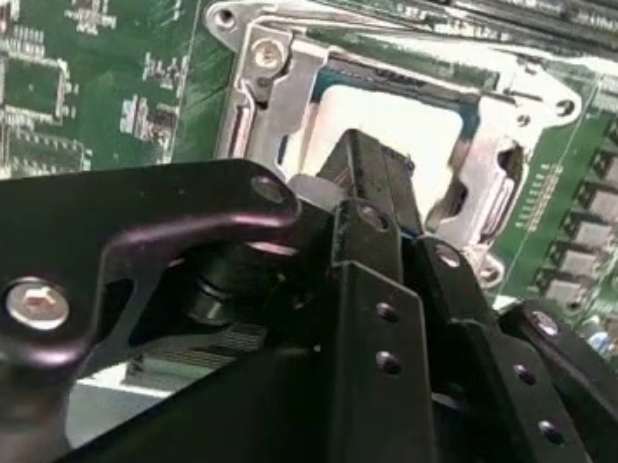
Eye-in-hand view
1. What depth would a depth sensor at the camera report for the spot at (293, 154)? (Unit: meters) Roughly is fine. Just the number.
0.19
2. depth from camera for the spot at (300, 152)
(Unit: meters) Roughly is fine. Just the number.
0.19
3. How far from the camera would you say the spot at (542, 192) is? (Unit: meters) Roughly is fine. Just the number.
0.20
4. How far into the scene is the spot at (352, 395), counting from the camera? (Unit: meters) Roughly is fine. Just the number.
0.08
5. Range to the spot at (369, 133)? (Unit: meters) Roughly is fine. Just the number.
0.18
